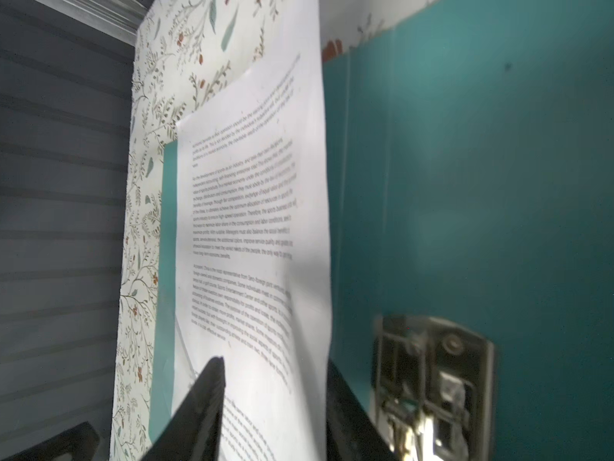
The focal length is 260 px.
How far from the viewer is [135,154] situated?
34.9 cm

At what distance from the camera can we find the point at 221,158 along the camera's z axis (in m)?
0.19

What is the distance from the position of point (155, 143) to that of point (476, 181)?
1.074 feet

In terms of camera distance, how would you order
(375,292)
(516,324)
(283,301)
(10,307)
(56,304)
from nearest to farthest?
(516,324) → (375,292) → (283,301) → (10,307) → (56,304)

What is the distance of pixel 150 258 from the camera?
295 mm

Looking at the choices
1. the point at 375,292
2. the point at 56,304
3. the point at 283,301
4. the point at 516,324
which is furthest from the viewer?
the point at 56,304

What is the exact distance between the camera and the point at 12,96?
0.981 ft

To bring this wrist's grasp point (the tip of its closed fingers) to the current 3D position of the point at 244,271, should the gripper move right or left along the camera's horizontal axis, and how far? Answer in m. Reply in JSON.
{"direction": "left", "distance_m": 0.027}

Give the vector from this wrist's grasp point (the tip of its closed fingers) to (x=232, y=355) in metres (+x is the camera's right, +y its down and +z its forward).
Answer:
(-0.037, 0.032, 0.079)

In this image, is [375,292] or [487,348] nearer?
[487,348]

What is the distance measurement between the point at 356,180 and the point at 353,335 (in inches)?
2.48

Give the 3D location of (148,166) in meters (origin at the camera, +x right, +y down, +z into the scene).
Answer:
(-0.206, -0.078, 0.308)

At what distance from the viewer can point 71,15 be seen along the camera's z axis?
0.34 m

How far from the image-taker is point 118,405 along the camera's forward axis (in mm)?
366

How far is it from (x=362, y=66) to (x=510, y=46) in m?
0.05

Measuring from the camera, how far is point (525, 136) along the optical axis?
84 mm

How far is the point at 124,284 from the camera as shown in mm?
366

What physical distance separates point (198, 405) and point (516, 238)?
10.0 cm

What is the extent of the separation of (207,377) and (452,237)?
91 millimetres

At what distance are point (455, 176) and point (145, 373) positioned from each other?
366mm

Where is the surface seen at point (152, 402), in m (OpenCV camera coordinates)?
(-0.174, 0.181, 0.273)

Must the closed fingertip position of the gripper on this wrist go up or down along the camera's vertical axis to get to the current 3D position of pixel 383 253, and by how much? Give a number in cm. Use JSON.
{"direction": "up", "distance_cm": 4.0}

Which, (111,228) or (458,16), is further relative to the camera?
(111,228)

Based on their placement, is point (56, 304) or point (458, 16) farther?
point (56, 304)

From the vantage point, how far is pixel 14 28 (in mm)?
295

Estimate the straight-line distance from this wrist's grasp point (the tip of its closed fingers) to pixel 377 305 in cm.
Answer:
5.0

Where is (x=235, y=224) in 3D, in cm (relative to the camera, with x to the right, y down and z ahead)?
(-5.1, -0.4, 17.4)
